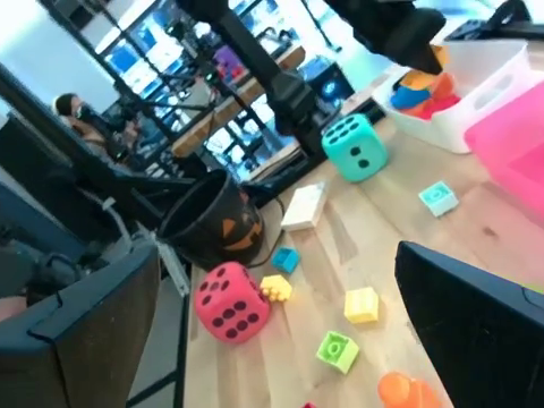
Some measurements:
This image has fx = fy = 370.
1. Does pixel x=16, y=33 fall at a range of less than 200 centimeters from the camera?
No.
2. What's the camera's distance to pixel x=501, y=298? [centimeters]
Around 7.3 centimeters.
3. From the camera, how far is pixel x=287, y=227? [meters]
Around 0.642 meters.
